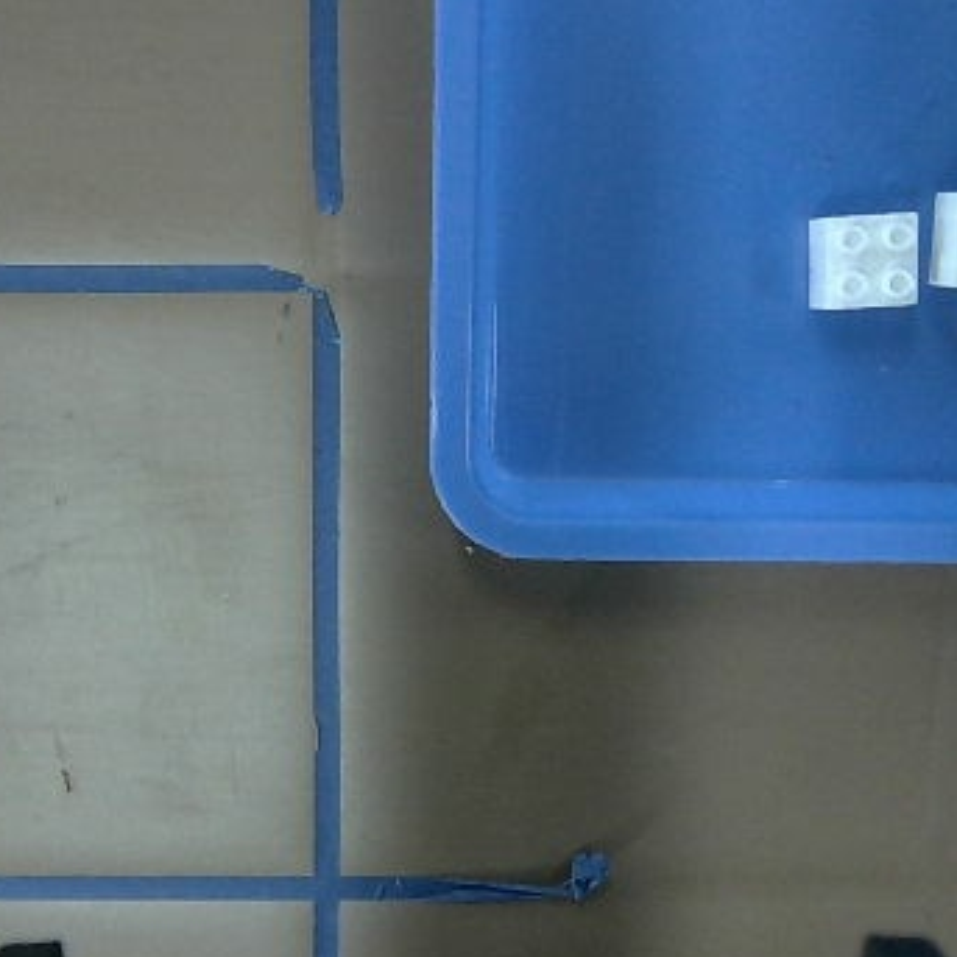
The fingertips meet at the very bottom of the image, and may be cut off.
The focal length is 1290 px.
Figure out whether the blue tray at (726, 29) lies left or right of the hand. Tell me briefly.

Should be right.

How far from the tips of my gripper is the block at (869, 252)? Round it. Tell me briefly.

About 0.36 metres from the block at (869, 252).

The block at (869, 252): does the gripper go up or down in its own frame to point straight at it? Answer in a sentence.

Shift up.

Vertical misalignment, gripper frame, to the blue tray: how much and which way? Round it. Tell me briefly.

0.18 metres up relative to the gripper axis.

